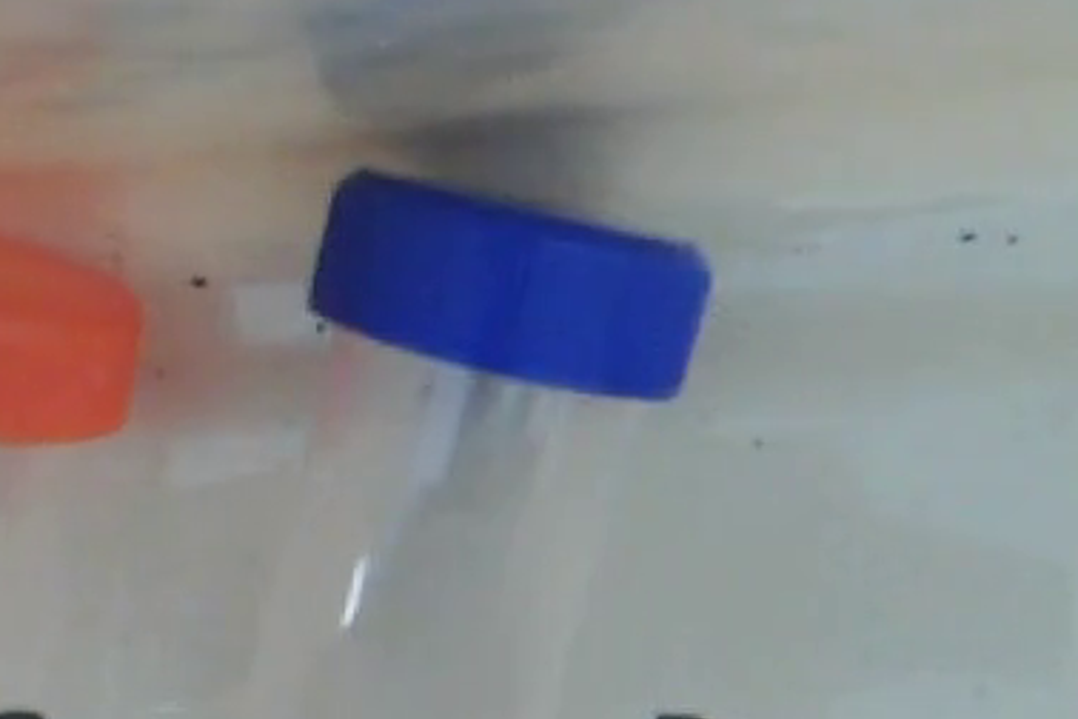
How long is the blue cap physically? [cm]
About 3.2cm.
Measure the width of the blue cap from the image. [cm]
About 1.4cm.
